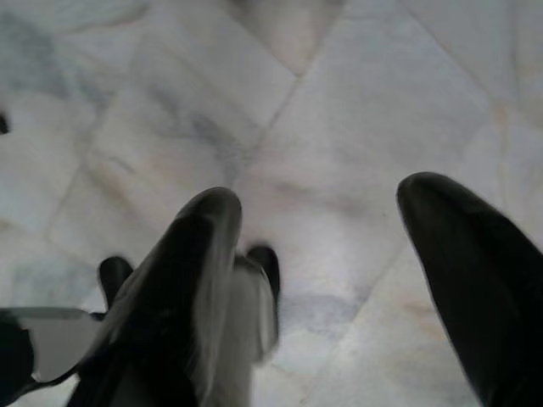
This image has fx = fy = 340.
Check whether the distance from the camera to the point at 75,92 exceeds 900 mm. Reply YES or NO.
NO
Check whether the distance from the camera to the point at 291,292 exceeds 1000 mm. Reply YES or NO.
NO
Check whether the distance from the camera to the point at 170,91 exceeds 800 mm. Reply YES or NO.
NO
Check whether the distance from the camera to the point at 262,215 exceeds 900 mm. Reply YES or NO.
NO
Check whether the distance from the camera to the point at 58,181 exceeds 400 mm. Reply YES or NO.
YES
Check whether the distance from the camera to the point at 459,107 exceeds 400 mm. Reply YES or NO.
YES
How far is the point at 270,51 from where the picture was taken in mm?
598 mm
